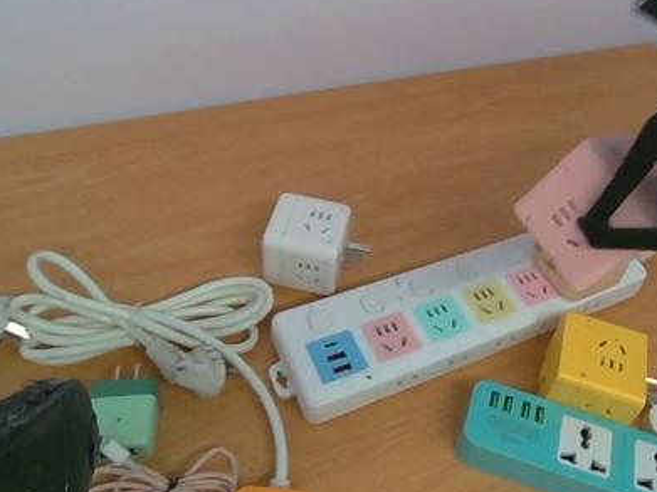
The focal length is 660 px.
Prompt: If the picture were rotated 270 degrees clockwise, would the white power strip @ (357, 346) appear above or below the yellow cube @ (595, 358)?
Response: Below.

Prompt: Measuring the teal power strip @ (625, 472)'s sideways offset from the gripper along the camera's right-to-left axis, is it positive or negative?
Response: Negative.

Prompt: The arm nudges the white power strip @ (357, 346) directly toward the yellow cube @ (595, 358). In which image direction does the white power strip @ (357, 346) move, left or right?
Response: Right.

